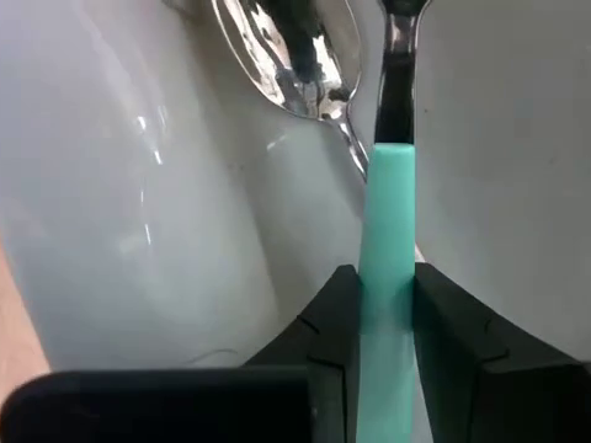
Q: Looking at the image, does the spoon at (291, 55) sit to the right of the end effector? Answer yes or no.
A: No
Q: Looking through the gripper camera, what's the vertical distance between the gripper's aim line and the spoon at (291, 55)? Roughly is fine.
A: 2 inches up.
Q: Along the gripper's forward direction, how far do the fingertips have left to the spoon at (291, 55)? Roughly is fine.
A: 1 inch forward.
